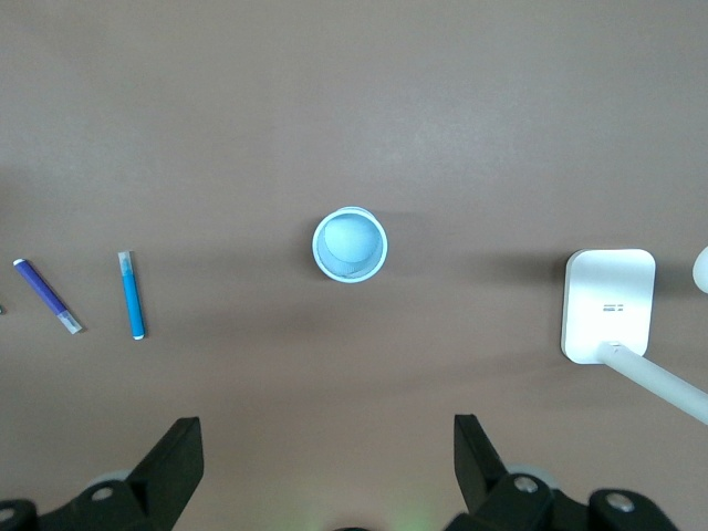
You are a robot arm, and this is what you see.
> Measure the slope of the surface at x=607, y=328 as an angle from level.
Approx. 2 degrees.
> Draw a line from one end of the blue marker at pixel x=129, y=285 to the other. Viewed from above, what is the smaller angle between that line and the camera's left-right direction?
Approx. 84 degrees.
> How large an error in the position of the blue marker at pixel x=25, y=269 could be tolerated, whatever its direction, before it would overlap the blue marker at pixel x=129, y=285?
Approx. 8.1 cm.
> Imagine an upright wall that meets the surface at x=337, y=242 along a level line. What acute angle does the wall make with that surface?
Approx. 88 degrees.
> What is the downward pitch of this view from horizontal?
Approx. 79 degrees.
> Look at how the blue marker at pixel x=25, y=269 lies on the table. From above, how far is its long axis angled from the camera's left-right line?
Approx. 57 degrees.
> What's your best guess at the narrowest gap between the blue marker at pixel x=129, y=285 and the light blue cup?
Approx. 27.1 cm.
